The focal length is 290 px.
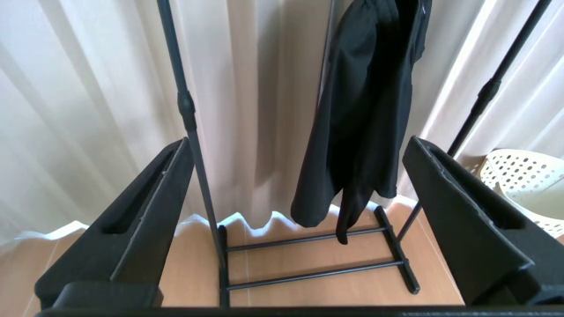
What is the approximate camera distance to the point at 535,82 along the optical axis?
0.90 m

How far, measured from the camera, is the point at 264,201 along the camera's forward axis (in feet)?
4.08

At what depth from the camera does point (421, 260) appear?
127.0 centimetres

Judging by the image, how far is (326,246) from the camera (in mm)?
1292

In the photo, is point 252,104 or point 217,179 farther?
point 217,179

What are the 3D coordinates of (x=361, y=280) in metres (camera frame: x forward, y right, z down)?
(1.190, 0.345, 0.512)

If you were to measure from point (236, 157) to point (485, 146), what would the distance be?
964mm

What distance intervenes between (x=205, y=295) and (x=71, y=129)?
804 millimetres

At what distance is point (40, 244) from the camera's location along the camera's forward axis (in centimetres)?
135.6

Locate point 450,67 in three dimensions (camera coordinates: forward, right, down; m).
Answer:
(0.858, 0.520, -0.277)

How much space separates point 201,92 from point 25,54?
1.460 feet

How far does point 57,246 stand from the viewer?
53.37 inches

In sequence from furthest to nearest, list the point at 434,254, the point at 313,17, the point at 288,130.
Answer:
the point at 434,254
the point at 288,130
the point at 313,17

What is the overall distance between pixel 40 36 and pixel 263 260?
3.519ft

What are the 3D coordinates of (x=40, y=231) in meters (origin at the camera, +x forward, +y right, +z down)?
(1.293, -1.099, 0.334)

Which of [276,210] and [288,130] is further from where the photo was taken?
[276,210]

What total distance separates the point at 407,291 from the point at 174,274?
3.265ft

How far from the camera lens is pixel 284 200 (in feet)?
4.31

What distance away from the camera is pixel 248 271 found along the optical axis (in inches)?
48.32

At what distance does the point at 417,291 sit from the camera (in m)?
1.15

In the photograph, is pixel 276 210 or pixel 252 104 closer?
pixel 252 104

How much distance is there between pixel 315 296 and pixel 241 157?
634mm

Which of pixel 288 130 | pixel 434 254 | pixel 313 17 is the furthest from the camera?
pixel 434 254
